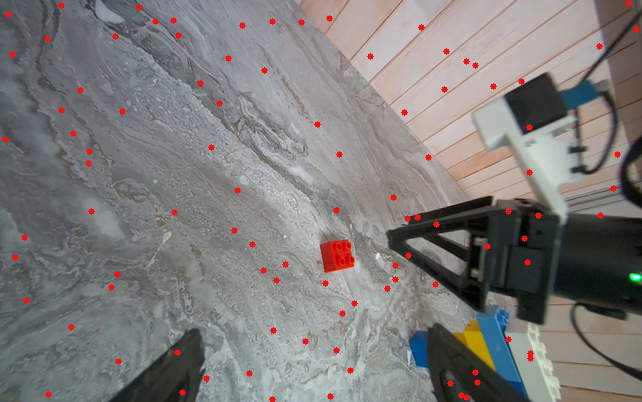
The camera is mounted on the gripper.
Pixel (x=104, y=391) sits 0.128 m from the camera.
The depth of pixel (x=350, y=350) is 0.248 m.
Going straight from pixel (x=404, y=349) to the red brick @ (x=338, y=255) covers 0.165 m.
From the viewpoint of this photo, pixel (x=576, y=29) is 0.414 m away.
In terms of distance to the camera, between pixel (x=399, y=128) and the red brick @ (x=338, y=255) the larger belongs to pixel (x=399, y=128).
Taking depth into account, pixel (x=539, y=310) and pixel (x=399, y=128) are 0.453 m apart.
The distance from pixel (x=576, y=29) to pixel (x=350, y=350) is 0.622 m.
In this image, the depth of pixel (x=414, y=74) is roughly 0.495 m.
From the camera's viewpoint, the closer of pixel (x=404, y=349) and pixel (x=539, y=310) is pixel (x=539, y=310).
